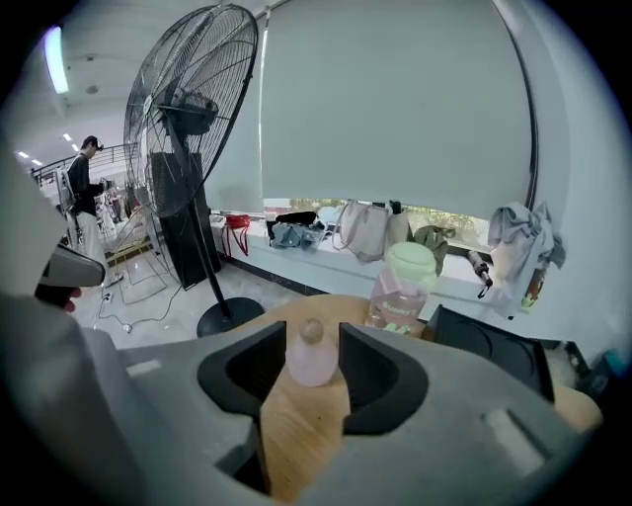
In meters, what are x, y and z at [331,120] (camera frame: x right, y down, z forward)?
(0.102, -0.724, 0.673)

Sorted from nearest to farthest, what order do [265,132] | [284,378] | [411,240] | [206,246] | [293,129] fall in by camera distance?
[284,378], [411,240], [293,129], [265,132], [206,246]

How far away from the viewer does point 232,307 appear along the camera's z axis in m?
0.82

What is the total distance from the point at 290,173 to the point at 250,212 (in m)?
0.55

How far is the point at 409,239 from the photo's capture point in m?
0.56

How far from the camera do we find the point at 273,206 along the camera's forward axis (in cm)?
121.0

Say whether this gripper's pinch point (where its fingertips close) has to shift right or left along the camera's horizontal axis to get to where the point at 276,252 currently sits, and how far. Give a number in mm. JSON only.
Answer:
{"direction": "left", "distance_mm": 229}

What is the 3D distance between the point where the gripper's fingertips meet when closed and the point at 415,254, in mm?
156

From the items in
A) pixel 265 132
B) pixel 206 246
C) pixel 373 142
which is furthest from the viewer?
pixel 206 246

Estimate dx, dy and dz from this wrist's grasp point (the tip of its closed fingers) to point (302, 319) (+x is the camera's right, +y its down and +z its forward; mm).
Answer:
(-15, 93, 190)

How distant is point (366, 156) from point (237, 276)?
1.30 meters

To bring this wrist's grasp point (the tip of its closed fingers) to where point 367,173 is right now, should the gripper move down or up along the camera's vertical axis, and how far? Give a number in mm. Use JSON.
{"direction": "up", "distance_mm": 460}

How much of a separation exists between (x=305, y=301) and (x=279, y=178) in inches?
35.28

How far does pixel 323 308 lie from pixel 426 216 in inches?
33.15

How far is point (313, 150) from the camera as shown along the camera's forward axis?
2.581 feet

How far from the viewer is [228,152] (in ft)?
3.60

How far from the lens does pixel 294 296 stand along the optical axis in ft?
3.25

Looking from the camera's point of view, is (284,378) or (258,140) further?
(258,140)

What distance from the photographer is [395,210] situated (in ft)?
1.62

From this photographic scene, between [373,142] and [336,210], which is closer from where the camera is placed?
[373,142]

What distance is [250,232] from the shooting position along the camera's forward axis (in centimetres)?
106.1

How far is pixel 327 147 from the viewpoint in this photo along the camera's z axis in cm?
74.8

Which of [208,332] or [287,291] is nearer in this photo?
[208,332]

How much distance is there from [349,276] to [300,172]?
689 millimetres

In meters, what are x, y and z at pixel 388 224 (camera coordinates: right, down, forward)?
(0.299, -0.101, 0.550)

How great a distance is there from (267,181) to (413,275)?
43.59 inches

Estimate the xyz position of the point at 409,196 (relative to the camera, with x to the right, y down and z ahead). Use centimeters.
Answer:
(49.3, -27.7, 66.3)
